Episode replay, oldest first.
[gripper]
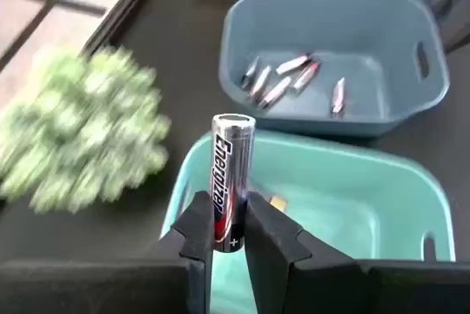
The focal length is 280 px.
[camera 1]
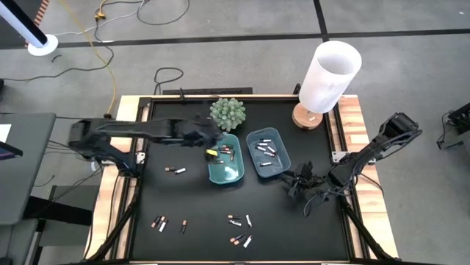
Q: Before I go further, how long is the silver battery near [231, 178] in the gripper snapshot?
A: 4.8 cm
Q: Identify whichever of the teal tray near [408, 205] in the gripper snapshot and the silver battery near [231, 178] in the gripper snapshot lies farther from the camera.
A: The teal tray
